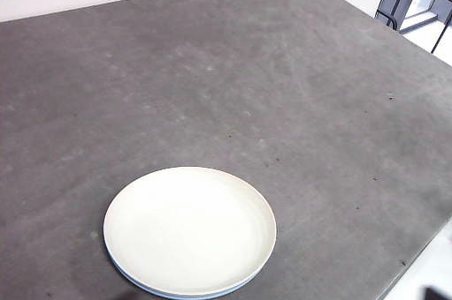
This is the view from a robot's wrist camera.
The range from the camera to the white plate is five hundred fourteen millimetres.
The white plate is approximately two hundred nine millimetres in width.
